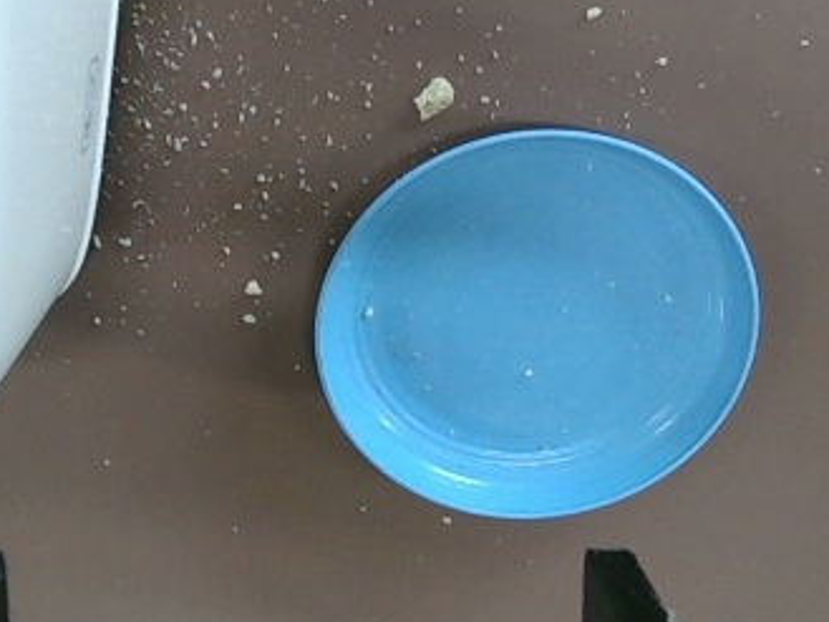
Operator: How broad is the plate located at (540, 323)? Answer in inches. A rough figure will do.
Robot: 8 in
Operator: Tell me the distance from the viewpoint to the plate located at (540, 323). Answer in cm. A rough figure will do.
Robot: 45 cm
